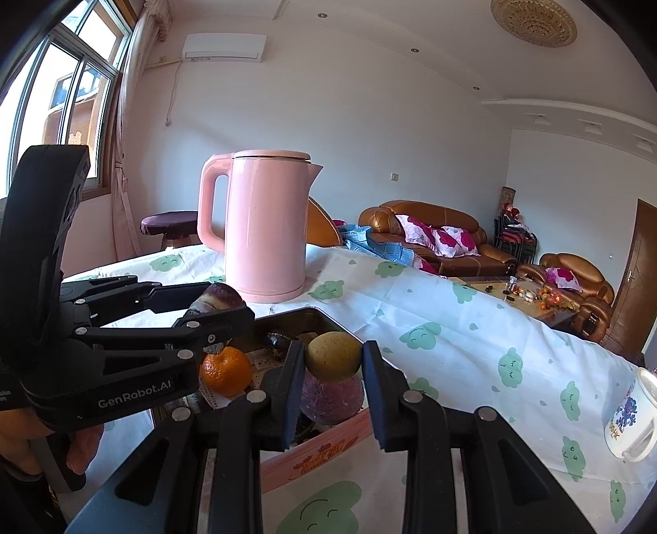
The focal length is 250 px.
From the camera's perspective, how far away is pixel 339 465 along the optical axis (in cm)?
15.7

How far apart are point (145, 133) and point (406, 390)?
2.75m

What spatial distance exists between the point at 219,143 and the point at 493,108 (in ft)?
13.19

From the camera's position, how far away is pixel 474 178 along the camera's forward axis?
3163mm

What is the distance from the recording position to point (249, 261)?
14.22 inches

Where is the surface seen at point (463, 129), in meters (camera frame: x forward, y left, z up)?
(2.781, -1.913, 2.225)

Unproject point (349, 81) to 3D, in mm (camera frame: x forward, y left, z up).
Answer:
(2078, -190, 2174)

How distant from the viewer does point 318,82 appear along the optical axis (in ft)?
6.53

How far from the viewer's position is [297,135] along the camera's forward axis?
7.143ft

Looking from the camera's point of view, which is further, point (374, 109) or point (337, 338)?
point (374, 109)

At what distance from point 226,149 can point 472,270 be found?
274.4cm

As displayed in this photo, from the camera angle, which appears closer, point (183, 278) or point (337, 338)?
point (337, 338)

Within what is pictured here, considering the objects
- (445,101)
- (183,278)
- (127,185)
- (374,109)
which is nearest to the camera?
(183,278)

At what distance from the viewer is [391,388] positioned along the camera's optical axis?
0.272ft

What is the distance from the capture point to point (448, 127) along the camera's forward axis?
2692mm

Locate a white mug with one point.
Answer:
[630,418]

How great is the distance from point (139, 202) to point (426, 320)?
260.8 cm

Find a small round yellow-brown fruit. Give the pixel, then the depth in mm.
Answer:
(334, 355), 110 mm

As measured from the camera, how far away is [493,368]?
0.28m

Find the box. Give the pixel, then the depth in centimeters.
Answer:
(324, 447), 14.4 centimeters
